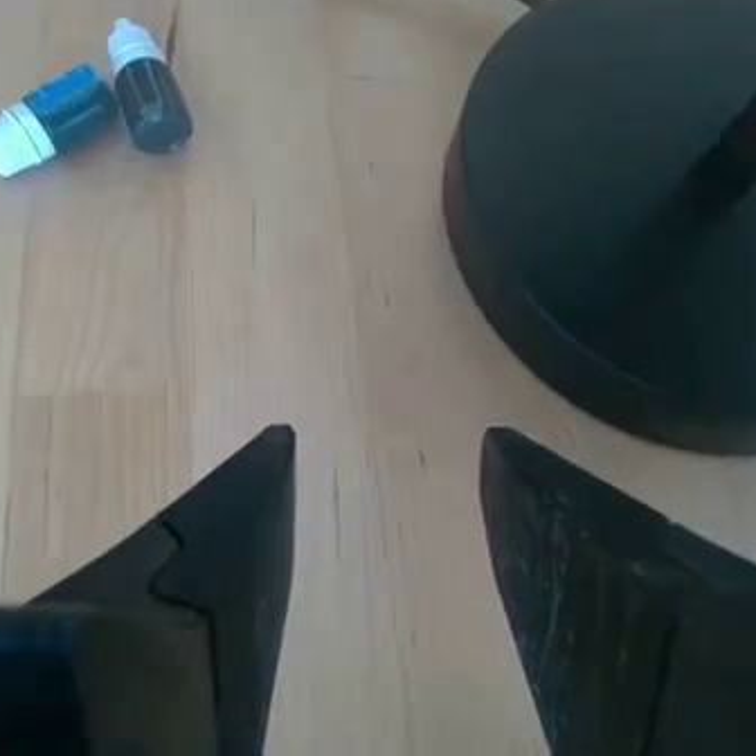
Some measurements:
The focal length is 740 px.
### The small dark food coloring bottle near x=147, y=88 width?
I'd say 1.7 cm.

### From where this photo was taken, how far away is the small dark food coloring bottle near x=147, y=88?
That's 21.6 cm.

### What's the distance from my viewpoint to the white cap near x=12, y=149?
I'd estimate 21.1 cm.

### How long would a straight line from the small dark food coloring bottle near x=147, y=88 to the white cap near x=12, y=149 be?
Just about 4.3 cm.

